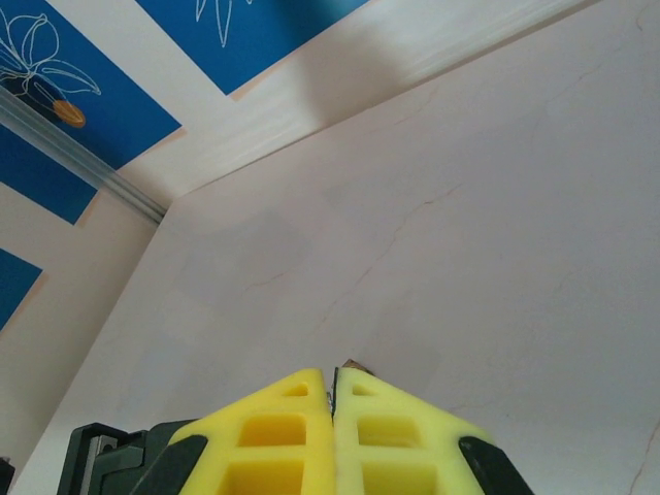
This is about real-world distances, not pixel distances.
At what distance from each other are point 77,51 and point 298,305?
1.861 feet

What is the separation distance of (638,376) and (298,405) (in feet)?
0.815

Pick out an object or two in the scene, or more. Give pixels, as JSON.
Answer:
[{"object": "key", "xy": [356, 365]}]

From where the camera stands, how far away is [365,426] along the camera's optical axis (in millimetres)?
72

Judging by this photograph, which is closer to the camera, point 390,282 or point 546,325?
point 546,325

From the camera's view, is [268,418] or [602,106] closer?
[268,418]

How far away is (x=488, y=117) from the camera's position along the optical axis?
0.439 metres

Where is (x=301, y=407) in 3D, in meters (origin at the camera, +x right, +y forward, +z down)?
(-0.005, 0.073, 0.029)

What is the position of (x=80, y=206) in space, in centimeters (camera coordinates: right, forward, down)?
(-51.3, 83.4, -8.5)

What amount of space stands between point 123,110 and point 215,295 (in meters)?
0.414

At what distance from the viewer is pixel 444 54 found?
53.5 centimetres

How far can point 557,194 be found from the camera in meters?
0.333

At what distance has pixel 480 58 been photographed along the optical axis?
1.665ft

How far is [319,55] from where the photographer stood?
1.881 feet

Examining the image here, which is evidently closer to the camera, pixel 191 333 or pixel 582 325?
pixel 582 325

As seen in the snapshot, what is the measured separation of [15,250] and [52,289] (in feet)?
0.302

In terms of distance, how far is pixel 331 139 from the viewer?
2.068 ft

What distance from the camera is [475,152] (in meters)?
0.420
